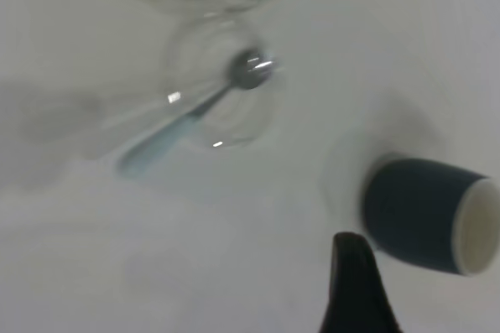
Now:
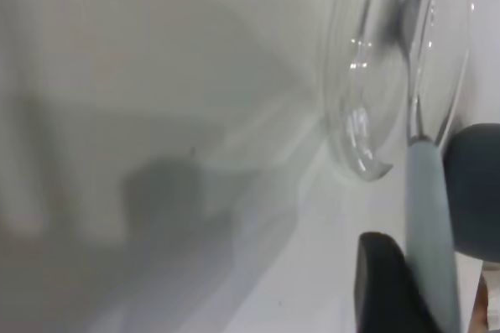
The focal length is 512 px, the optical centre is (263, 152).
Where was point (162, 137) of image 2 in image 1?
[59, 97]
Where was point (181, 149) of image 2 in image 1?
[70, 104]
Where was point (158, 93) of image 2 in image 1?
[57, 80]
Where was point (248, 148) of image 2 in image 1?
[115, 114]
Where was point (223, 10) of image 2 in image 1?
[95, 53]
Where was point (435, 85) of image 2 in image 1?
[341, 123]
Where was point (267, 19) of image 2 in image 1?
[125, 59]
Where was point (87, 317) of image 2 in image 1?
[21, 155]
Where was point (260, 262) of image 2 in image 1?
[129, 175]
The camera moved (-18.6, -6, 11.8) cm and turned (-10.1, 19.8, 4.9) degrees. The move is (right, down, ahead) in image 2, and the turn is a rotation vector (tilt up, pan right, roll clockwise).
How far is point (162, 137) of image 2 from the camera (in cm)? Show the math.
Match in image 1: (59, 97)
Lens distortion: small
Without the rotation = (59, 97) rotated by (10.1, -19.8, -4.9) degrees = (-215, 8)
Shift in x = -215 - 162 = -377 px
Pixels from centre = -215 - 263 = -478 px
Depth = (focal length * move right - pixels from centre * move ahead) / shift = (512 * (-18.6) - (-478) * 11.8) / (-377) = (-9523.2 - (-5640.4)) / (-377) = -3882.8 / (-377) = 10.3 cm
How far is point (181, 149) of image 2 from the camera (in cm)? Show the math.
Match in image 1: (70, 104)
Lens distortion: small
Without the rotation = (70, 104) rotated by (10.1, -19.8, -4.9) degrees = (-196, 17)
Shift in x = -196 - 181 = -377 px
Pixels from centre = -196 - 263 = -459 px
Depth = (focal length * move right - pixels from centre * move ahead) / shift = (512 * (-18.6) - (-459) * 11.8) / (-377) = (-9523.2 - (-5416.2)) / (-377) = -4107 / (-377) = 10.9 cm
